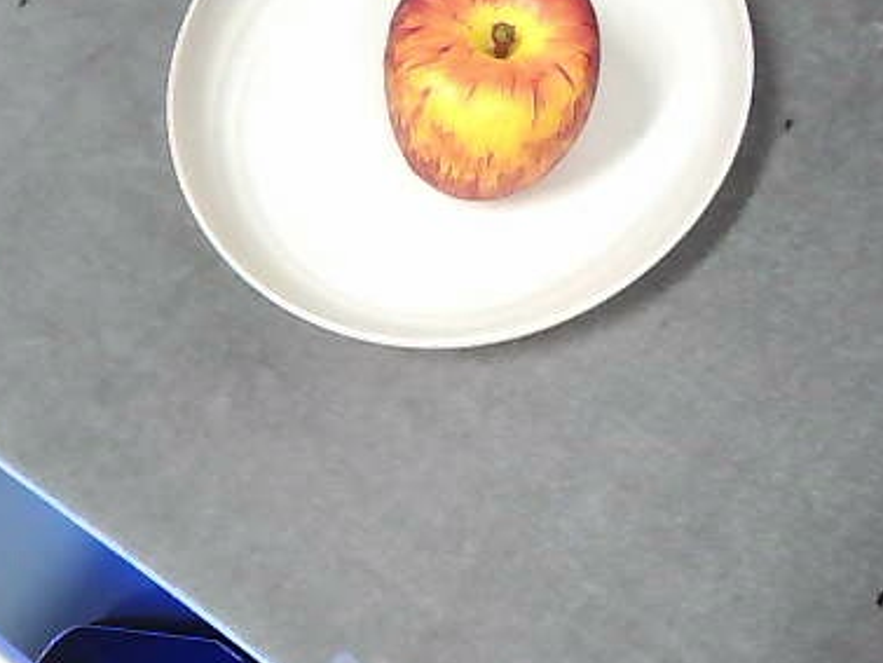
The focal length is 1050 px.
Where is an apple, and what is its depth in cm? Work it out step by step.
Pixel: (495, 66)
Edges: (385, 70), (598, 70)
Size in pixels = 598 - 385 = 213 px
True size: about 6.5 cm
Distance = focal length * true size / size in pixels = 1050 * 6.5 / 213 = 32.0 cm
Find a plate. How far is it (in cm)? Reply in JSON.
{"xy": [298, 167], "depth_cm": 39.1}
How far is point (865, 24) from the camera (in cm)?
37.2
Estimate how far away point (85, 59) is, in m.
0.423
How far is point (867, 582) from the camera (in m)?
0.329
